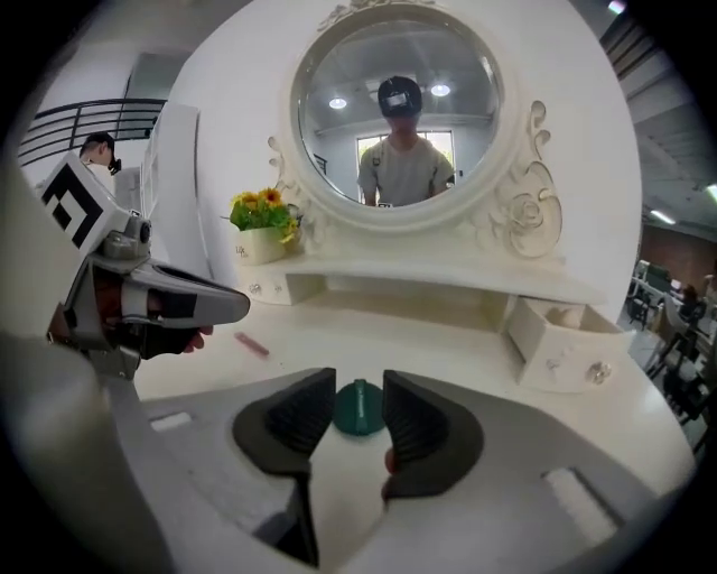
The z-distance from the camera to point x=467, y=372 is 15.7 cm.
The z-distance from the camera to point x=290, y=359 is 19.7 cm.
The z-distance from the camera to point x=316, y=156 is 32.8 cm.
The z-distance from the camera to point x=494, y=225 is 23.3 cm.
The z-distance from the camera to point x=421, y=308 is 29.6 cm.
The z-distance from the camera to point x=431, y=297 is 32.3 cm.
